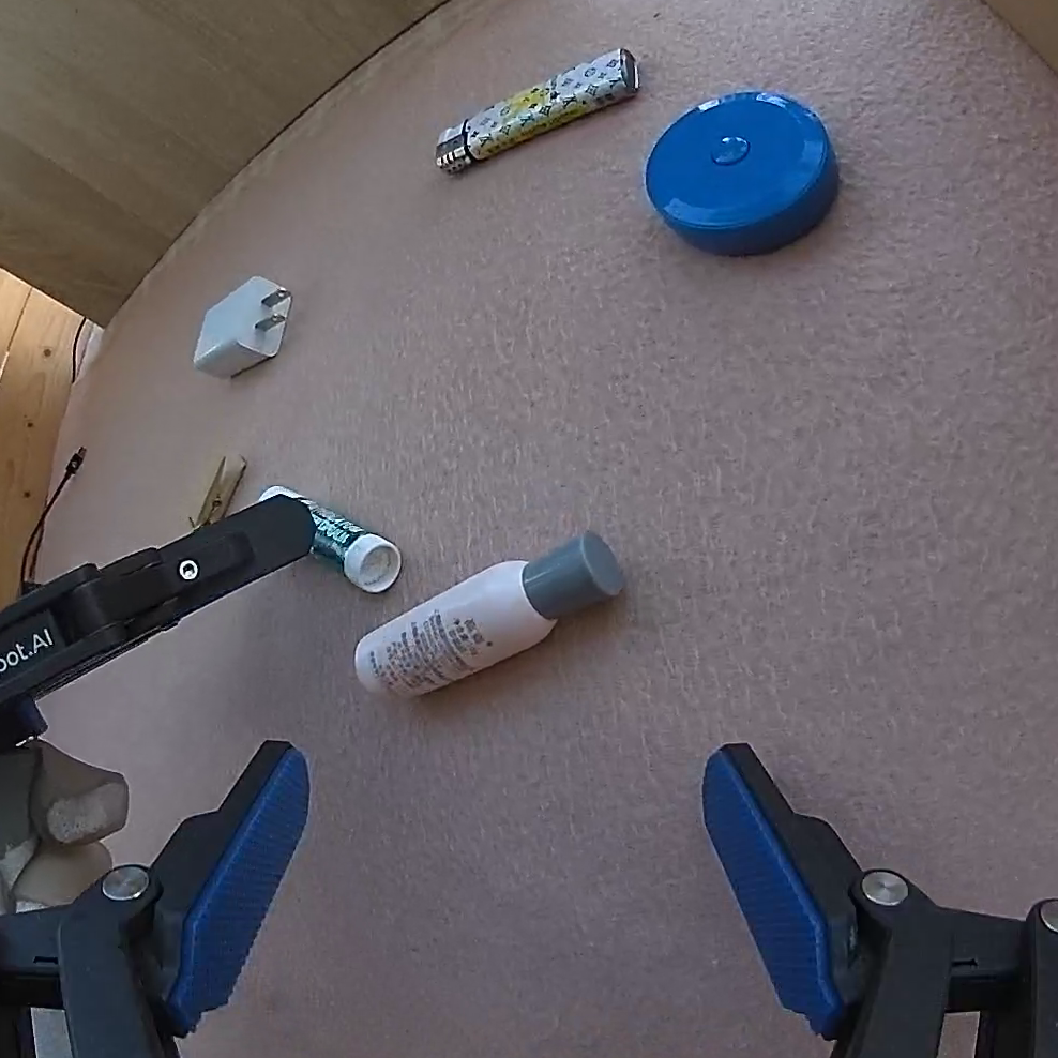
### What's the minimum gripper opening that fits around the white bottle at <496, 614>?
Approximately 2.0 cm.

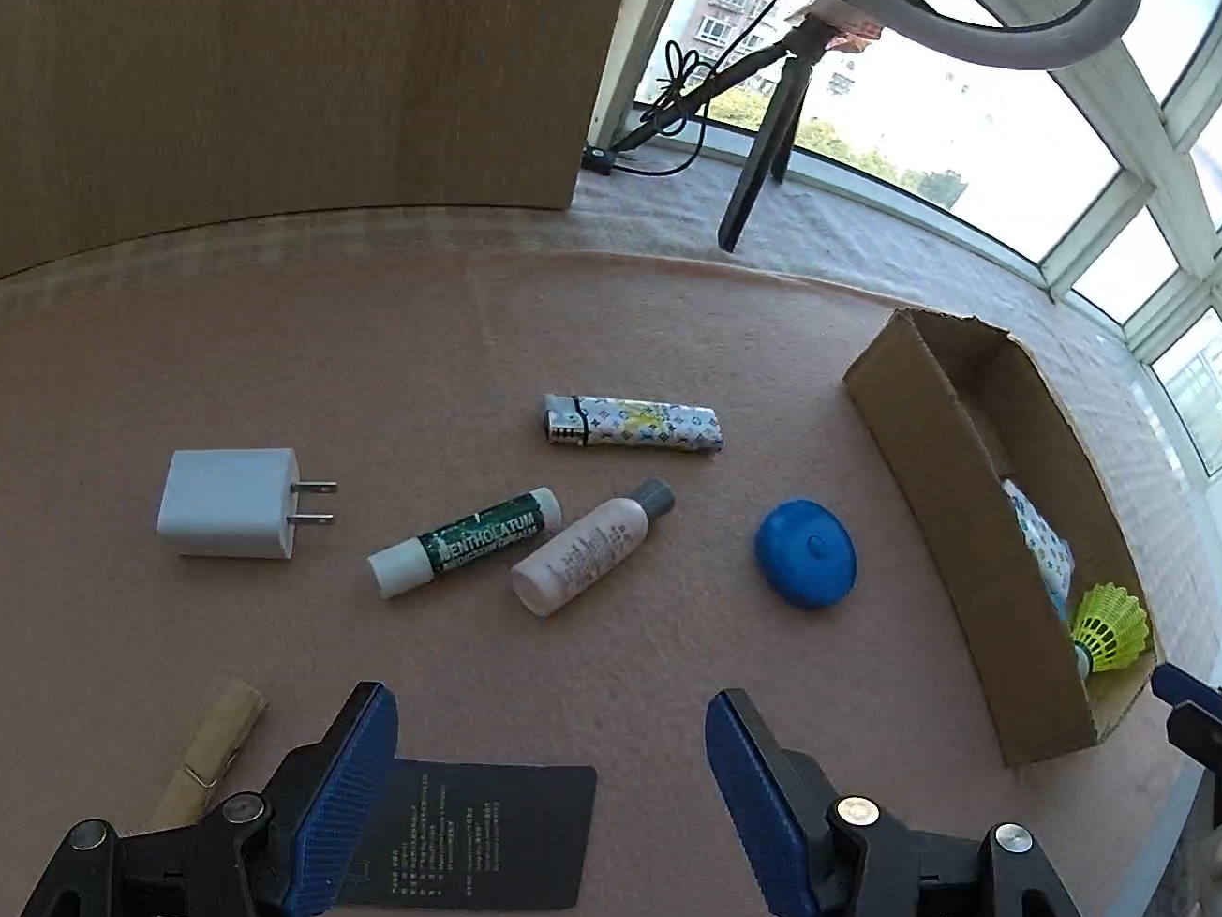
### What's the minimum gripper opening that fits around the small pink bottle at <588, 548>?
Approximately 2.0 cm.

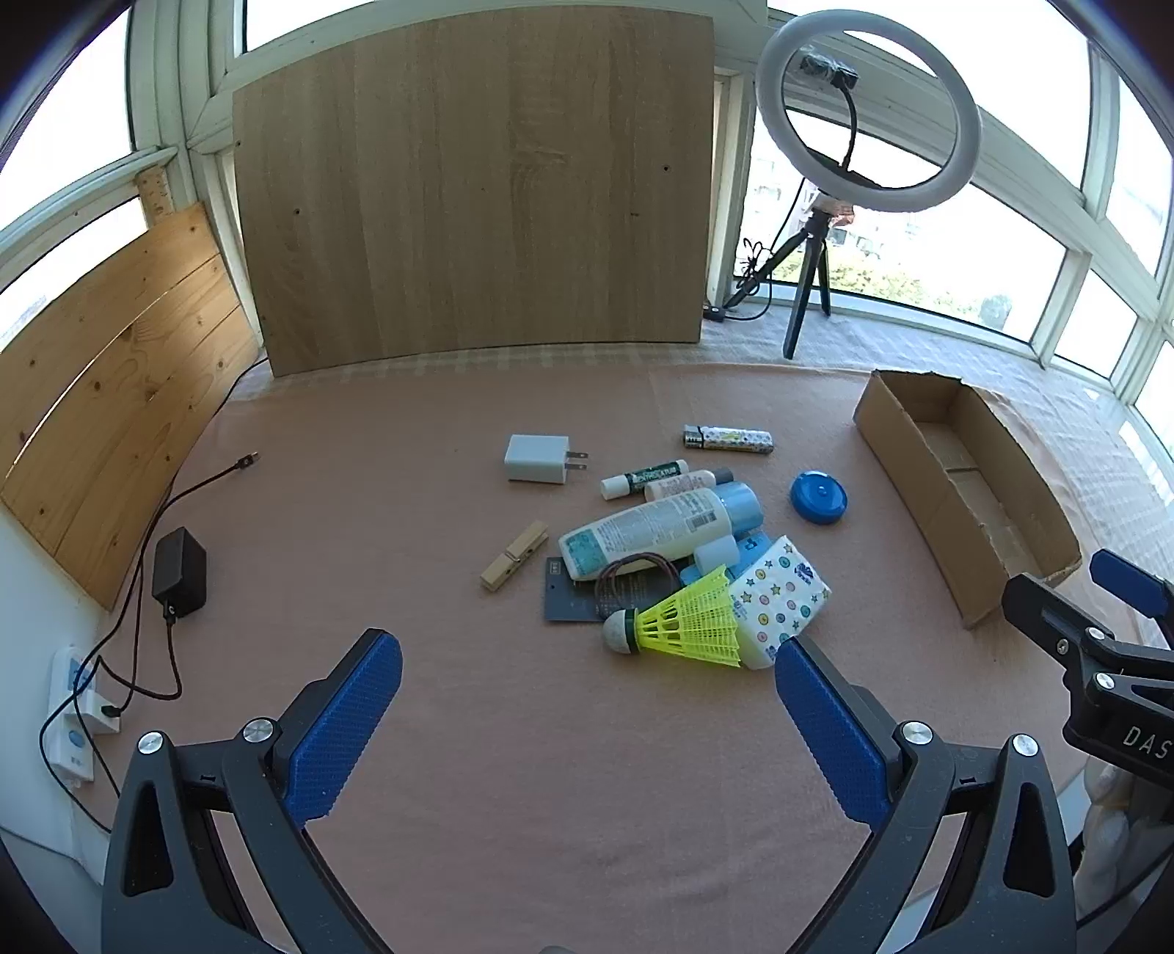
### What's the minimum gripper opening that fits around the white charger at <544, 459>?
Approximately 3.8 cm.

